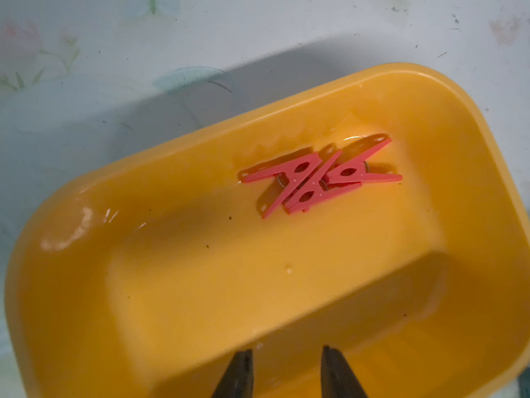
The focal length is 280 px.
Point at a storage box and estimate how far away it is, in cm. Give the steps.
Location: (64, 275)
Opposite edges: (24, 384), (522, 204)
Apparent size = √((522 - 24)² + (384 - 204)²) = 530 px
True size ≈ 24.5 cm
Depth = focal length · true size / apparent size = 280 · 24.5 / 530 = 12.9 cm
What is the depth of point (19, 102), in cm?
18.3
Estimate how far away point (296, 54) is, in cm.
21.0
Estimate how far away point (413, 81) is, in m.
0.16
